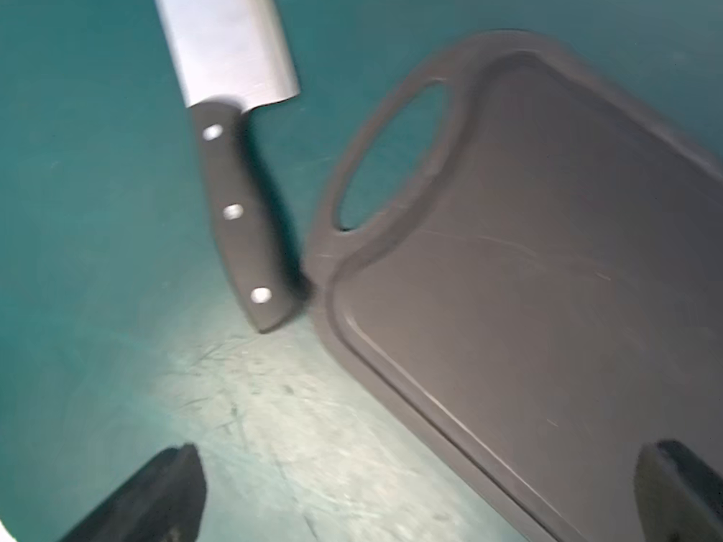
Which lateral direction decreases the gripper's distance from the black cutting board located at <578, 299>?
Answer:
right
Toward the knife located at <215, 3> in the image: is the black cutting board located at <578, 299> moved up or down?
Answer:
up
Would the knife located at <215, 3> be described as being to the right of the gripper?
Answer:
no
